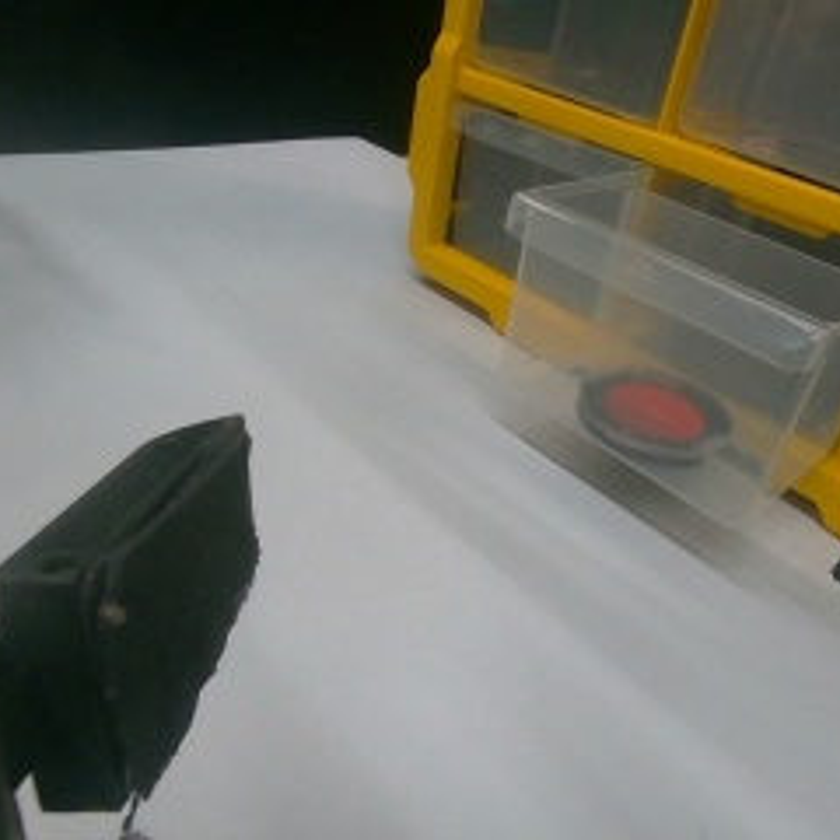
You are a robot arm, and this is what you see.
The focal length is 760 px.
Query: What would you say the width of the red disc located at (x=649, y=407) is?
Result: 0.8 inches
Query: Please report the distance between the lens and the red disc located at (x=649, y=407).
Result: 10.3 inches
